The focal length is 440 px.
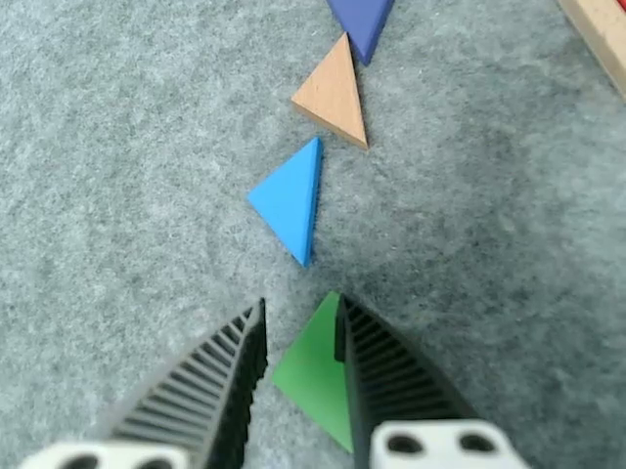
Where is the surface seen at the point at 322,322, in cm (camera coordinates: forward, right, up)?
(14.3, 0.3, -2.9)

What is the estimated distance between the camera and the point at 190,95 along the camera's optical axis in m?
0.194

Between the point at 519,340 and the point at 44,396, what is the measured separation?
18.3cm

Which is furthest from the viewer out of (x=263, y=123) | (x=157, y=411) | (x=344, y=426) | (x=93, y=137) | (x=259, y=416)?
(x=93, y=137)

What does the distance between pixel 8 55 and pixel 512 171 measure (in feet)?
0.866

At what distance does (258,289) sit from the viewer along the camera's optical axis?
0.163 meters

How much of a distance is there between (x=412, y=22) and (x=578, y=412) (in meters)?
0.142

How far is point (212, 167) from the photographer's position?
182mm

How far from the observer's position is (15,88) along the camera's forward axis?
233 millimetres

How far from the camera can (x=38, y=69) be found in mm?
231

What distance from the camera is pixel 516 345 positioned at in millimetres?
133

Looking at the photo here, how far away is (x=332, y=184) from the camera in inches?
6.43

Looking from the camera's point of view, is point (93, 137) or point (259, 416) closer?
point (259, 416)

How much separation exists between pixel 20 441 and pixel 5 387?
0.024 m

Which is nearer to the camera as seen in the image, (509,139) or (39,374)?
(509,139)

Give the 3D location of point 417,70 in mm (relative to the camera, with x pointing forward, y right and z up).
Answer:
(163, 39, 60)

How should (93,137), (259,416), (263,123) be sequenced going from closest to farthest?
(259,416) → (263,123) → (93,137)

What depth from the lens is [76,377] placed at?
0.180m

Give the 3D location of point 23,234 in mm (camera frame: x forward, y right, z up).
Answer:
(207, -134, 0)

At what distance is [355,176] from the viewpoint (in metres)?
0.161

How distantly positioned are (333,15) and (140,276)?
0.132 m

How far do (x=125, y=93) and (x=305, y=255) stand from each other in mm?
123

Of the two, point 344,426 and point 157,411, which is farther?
point 344,426
